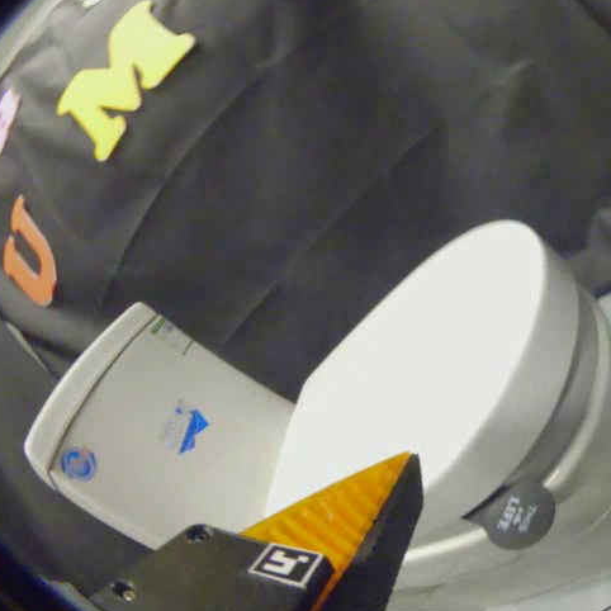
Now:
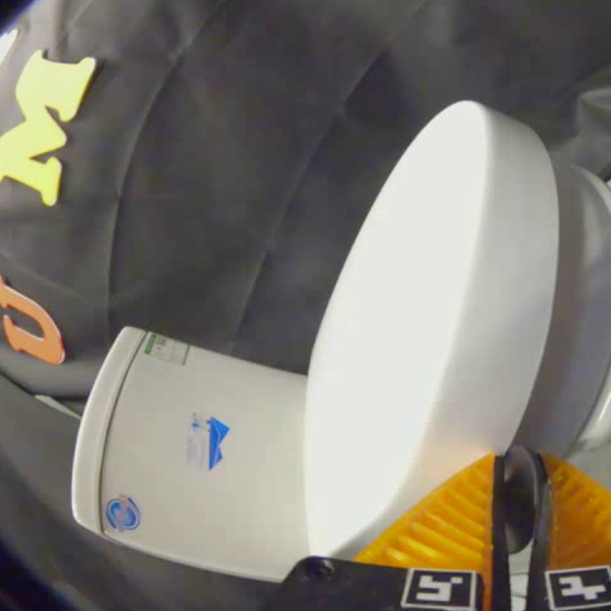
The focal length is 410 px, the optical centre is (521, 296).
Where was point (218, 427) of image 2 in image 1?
[199, 420]
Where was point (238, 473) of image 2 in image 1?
[205, 465]
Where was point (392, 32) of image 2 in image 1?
[454, 113]
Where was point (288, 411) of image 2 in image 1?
[269, 427]
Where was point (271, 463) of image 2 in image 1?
[235, 467]
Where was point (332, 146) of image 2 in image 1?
[369, 204]
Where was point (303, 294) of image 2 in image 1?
[296, 329]
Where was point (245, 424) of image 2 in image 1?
[224, 424]
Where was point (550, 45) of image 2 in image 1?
[587, 158]
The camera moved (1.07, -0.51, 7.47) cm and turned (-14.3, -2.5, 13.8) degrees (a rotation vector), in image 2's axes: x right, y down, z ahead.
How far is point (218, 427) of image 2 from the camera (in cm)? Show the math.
Match in image 1: (199, 420)
Lens distortion: too large to triangulate
Depth ~ 38.1 cm
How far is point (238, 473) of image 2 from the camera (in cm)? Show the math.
Match in image 1: (205, 465)
Lens distortion: too large to triangulate
Depth ~ 35.2 cm
